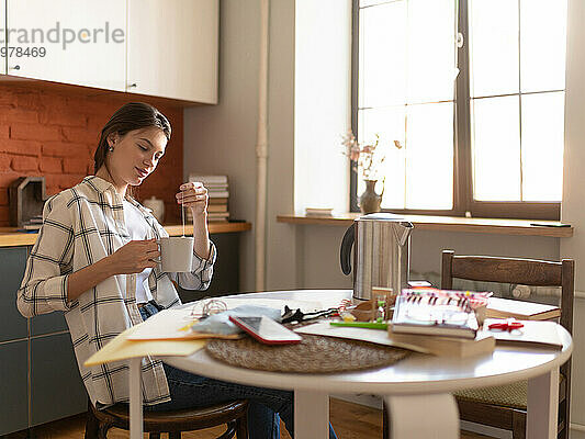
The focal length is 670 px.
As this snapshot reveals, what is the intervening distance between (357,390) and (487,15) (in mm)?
2527

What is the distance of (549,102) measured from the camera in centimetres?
289

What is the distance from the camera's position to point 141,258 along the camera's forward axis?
5.46 ft

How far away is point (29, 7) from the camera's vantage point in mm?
2719

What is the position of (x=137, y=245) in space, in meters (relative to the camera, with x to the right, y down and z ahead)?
(-0.39, 0.06, 1.68)

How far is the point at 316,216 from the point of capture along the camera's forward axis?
3.20 metres

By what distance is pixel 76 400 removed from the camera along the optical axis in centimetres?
280

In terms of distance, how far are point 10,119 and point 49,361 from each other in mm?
1112

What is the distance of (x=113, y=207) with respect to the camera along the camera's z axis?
74.8 inches

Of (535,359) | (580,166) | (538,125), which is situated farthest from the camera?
(538,125)

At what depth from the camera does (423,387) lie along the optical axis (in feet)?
3.36

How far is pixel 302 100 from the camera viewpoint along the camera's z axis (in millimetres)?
3328

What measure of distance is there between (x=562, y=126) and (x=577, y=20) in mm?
519

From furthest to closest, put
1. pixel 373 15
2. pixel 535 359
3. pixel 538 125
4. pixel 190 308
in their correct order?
pixel 373 15, pixel 538 125, pixel 190 308, pixel 535 359

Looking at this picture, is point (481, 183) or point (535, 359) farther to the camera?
point (481, 183)

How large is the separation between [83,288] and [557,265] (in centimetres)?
136

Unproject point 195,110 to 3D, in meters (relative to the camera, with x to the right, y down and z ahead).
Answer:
(-0.54, -0.61, 3.73)

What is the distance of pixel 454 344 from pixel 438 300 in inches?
7.2

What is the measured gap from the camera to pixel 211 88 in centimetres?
354

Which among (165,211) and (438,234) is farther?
(165,211)

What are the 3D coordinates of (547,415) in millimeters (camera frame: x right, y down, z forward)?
(517, 398, 1361)

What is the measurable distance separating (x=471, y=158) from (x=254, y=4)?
4.44ft
